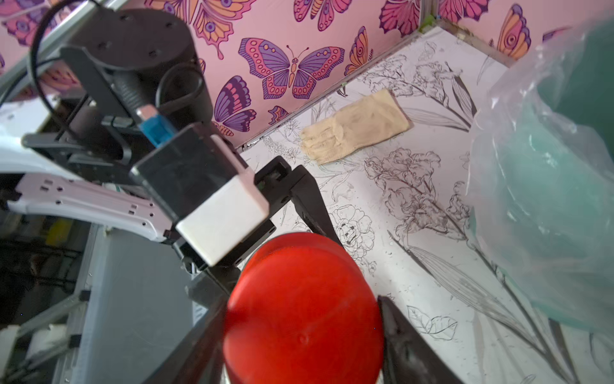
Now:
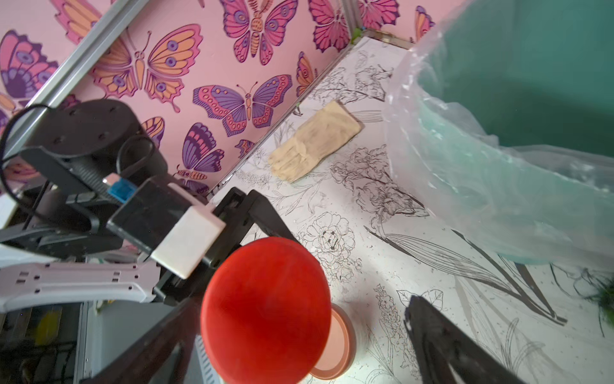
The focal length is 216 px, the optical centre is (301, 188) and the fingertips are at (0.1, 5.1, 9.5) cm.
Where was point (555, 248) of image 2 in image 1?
out of view
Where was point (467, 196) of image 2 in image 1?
[556, 241]
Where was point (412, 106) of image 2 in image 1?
[522, 118]
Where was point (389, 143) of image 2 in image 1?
[474, 154]
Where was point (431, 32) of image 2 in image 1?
[572, 33]
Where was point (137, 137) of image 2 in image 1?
[188, 67]
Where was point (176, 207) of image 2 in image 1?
[217, 172]
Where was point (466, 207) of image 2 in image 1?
[546, 252]
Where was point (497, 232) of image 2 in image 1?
[565, 287]
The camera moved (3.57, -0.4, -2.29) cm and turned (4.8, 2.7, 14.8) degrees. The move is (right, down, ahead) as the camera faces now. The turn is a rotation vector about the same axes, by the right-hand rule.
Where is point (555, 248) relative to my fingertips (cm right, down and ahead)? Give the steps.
Same point in image 1: out of view, so can't triangulate
Depth ~ 16.9 cm
Right of the camera ~ 19.9 cm
Down from the camera ~ 4.4 cm
Offset = (right, down, depth) - fingertips = (19.9, 4.4, 16.9) - (0.1, 5.1, 9.5) = (19.8, -0.7, 7.4) cm
Between the fingers? no
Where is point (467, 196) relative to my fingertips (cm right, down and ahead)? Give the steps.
Same point in image 1: (556, 241)
Lens distortion: small
Without the rotation = (556, 241) rotated by (-4.8, -2.7, -14.8) degrees = (542, 193)
Shift in x = 542 - 467 = 75 px
Pixels from centre = 542 - 301 = 241 px
Depth = (focal length * move right - pixels from centre * move ahead) / shift = (216 * 3.57 - 241 * (-2.29)) / 75 = (771.12 - (-551.89)) / 75 = 1323.01 / 75 = 17.6 cm
Right of the camera = (x - centre x) * depth / focal length = (467 - 301) * 17.6 / 216 = 13.5 cm
Down from the camera = (y - centre y) * depth / focal length = (196 - 188) * 17.6 / 216 = 0.7 cm
Offset = (right, down, depth) - fingertips = (13.5, 0.7, 17.6) - (0.1, 5.1, 9.5) = (13.4, -4.4, 8.1) cm
Between the fingers? no
